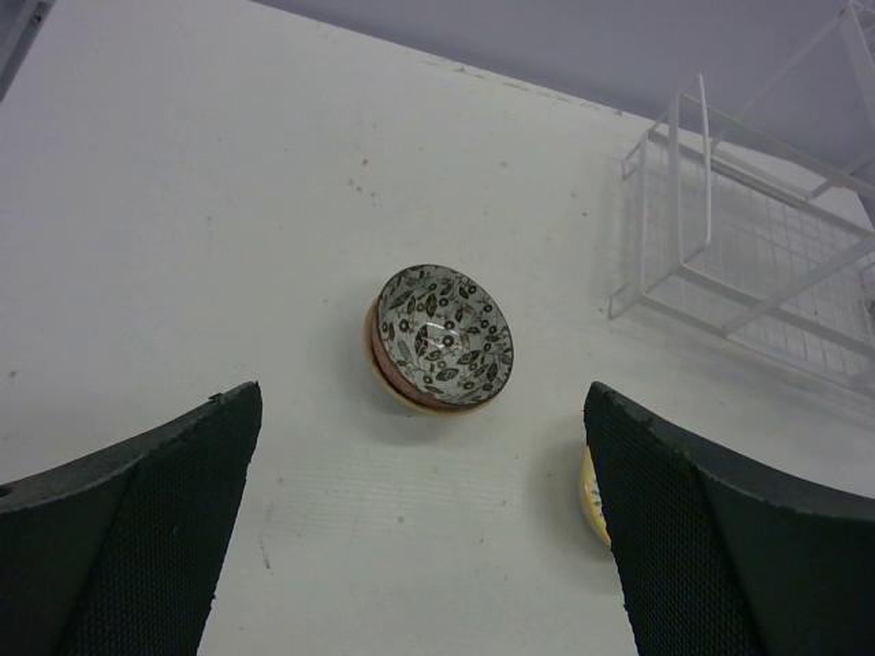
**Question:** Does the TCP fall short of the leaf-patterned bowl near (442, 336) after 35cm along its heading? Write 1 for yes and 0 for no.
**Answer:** 0

